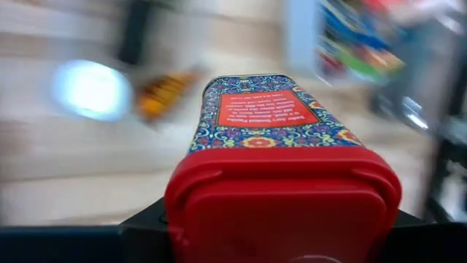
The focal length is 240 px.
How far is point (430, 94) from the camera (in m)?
0.55
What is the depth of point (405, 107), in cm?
49.6
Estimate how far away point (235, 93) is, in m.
0.10
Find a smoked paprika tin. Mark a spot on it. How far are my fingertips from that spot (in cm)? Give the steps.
Where the fingertips would meet: at (257, 175), depth ≈ 11.0 cm
Smoked paprika tin: at (282, 193), depth ≈ 4.9 cm
Forward = object depth − fingertip depth = 4.9 − 11.0 = -6.1 cm
Right of the fingertips ≈ 0.0 cm
Down from the fingertips ≈ -0.7 cm
Total distance = √(forward² + right² + down²) = √((-6.1)² + 0.0² + (-0.7)²) = 6.1 cm
